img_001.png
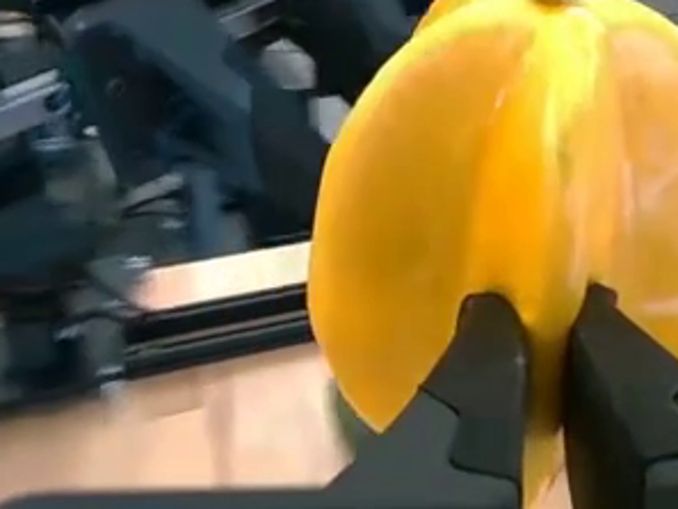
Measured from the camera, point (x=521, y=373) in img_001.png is eight centimetres away.
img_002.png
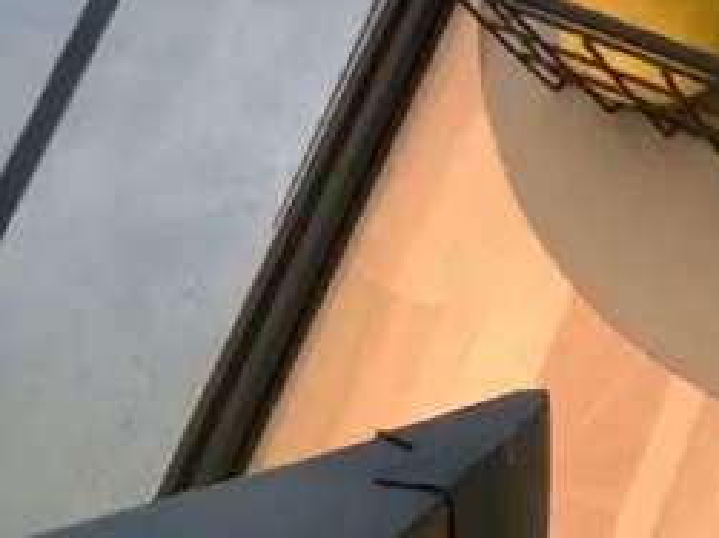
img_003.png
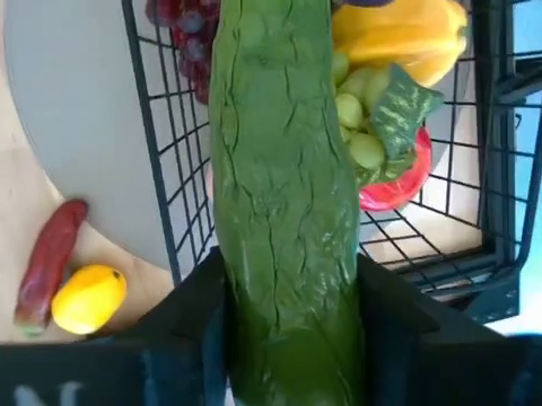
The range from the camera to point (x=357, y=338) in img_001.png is twelve centimetres.
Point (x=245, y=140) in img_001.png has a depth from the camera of twenty centimetres.
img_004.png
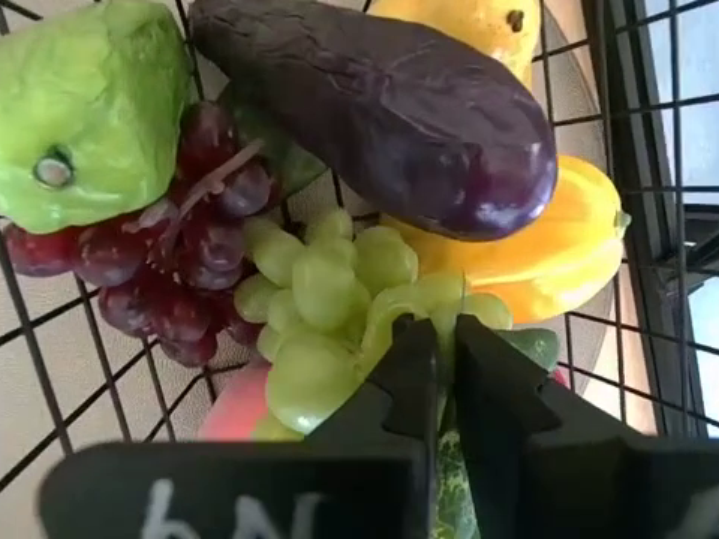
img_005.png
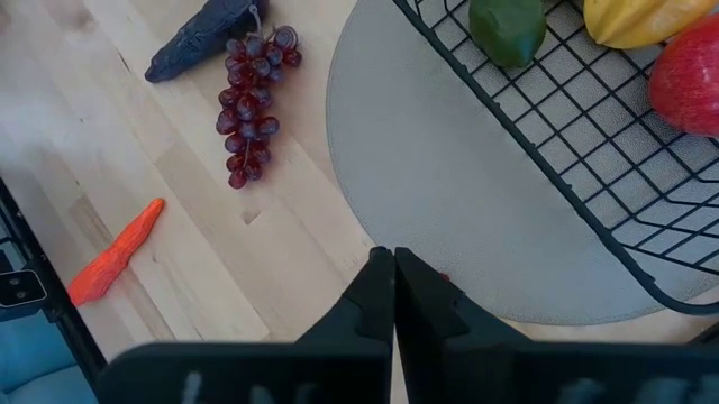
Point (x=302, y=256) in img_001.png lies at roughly eighty-two centimetres from the camera.
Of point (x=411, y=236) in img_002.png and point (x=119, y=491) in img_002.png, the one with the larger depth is point (x=119, y=491) in img_002.png.
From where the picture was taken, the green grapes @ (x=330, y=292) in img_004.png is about thirteen centimetres away.
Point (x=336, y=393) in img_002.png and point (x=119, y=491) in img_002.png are one hundred six centimetres apart.
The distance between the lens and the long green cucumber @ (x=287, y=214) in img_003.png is nine centimetres.
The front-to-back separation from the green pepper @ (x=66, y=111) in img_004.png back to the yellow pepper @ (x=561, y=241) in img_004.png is six centimetres.
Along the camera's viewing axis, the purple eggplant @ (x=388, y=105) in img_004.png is eleven centimetres out.
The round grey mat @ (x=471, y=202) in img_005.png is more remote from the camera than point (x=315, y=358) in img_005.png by twenty-eight centimetres.
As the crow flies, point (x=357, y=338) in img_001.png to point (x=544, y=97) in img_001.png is five centimetres.
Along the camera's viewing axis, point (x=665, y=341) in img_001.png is eleven centimetres out.
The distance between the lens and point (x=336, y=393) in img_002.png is thirty-eight centimetres.
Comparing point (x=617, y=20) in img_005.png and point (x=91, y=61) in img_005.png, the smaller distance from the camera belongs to point (x=617, y=20) in img_005.png.
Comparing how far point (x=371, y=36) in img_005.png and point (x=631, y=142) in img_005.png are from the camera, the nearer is point (x=631, y=142) in img_005.png.
